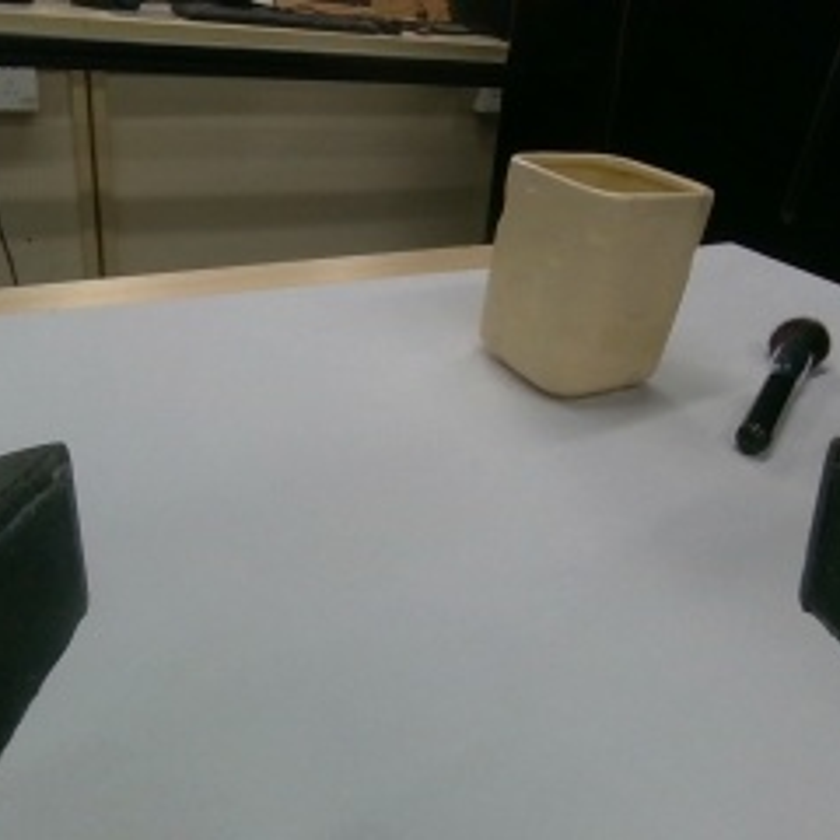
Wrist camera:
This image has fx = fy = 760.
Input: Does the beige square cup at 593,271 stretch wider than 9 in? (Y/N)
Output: N
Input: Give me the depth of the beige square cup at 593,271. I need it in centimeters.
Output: That's 35.4 cm.
